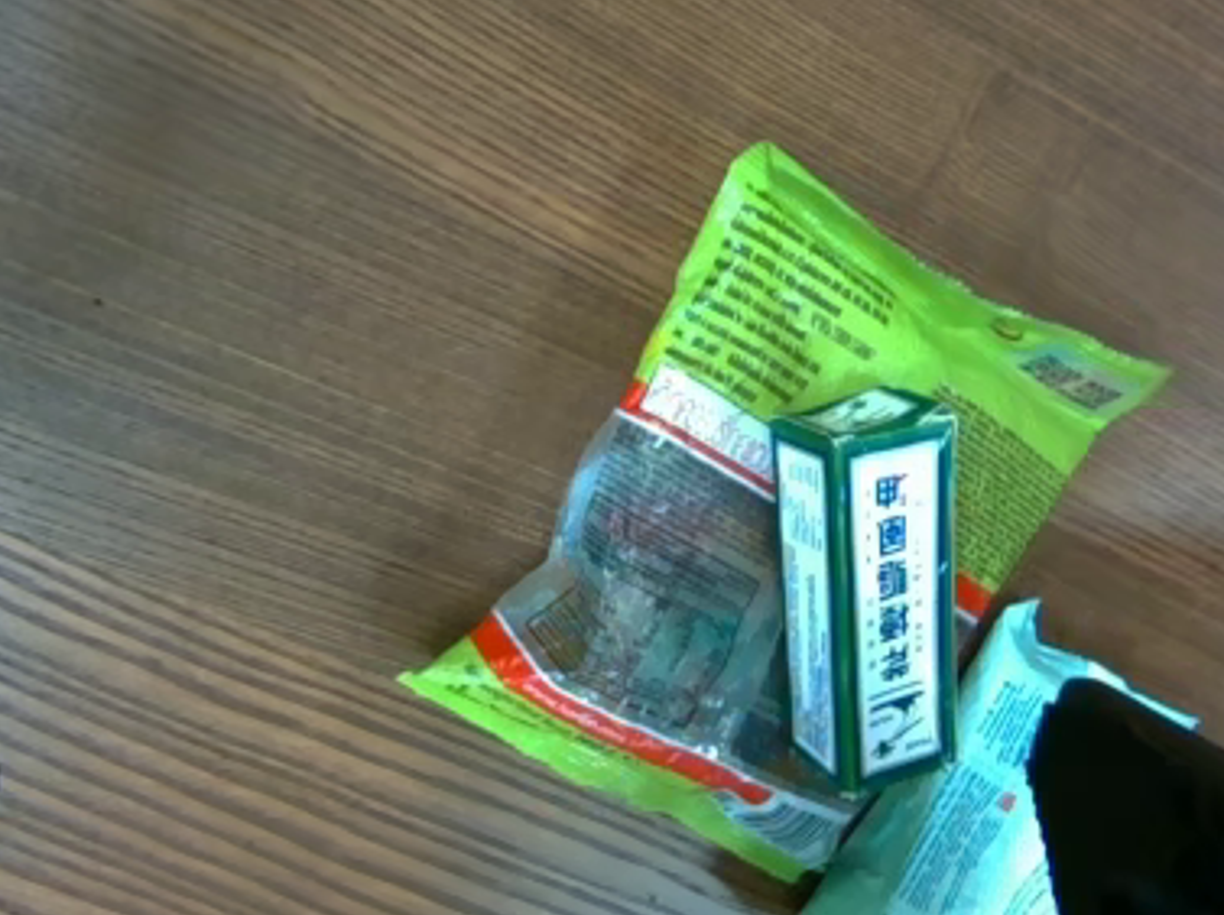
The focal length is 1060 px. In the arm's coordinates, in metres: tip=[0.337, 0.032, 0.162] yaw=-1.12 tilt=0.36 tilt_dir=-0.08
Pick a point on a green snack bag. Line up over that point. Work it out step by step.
Green snack bag: pixel (621, 670)
Where the gripper would land: (382, 400)
Gap right in the picture ≈ 0.054 m
Gap up in the picture ≈ -0.061 m
Picture right, in the arm's axes = (cos(yaw), sin(yaw)) = (cos(-1.12), sin(-1.12)) = (0.436, -0.900)
Picture up, in the arm's axes = (-sin(yaw), cos(yaw)) = (0.900, 0.436)
Move = gap right * picture right + gap up * picture up = 0.054 * (0.436, -0.900) + (-0.061) * (0.900, 0.436) = (-0.031, -0.075) m
Goal = tip + move = (0.337, 0.032) + (-0.031, -0.075) = (0.306, -0.043) m
Distance to move = sqrt((-0.031)^2 + (-0.075)^2) = 0.081 m
Lined up to begin with (within 0.02 m)? 0.081 >= 0.02, so no
